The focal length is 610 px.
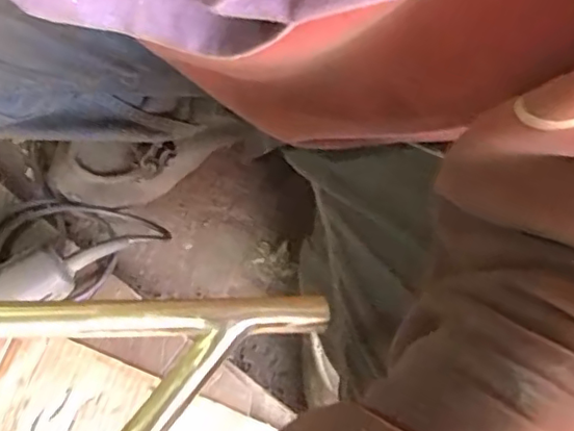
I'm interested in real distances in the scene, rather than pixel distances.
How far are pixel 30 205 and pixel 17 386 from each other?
0.178 meters

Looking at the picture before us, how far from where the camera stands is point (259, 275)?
640 mm

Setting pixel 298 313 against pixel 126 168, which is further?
pixel 126 168

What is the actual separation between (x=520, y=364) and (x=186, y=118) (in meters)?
0.401

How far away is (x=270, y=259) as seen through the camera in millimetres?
646

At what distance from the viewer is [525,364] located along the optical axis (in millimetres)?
225

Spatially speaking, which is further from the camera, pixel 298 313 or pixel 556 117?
pixel 298 313

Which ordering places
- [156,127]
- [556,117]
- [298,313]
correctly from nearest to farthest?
[556,117]
[298,313]
[156,127]

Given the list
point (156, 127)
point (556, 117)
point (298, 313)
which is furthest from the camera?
point (156, 127)

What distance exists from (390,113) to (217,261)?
13.53 inches

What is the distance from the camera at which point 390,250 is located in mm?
356

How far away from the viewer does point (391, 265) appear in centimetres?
34.9

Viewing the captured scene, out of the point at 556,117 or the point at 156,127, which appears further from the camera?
the point at 156,127

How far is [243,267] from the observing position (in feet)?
2.104

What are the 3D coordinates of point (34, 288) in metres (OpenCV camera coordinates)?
(-0.224, 0.065, 0.508)

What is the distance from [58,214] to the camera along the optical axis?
1.936ft

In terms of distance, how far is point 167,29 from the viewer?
282mm

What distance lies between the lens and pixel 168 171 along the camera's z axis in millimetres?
605

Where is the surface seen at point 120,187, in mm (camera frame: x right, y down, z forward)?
(-170, -28, 596)

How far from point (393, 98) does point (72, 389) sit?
1.303 feet

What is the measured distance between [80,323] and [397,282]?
17.1 cm

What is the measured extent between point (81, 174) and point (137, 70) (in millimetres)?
193

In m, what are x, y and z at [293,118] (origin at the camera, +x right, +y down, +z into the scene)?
(0.001, -0.058, 0.375)
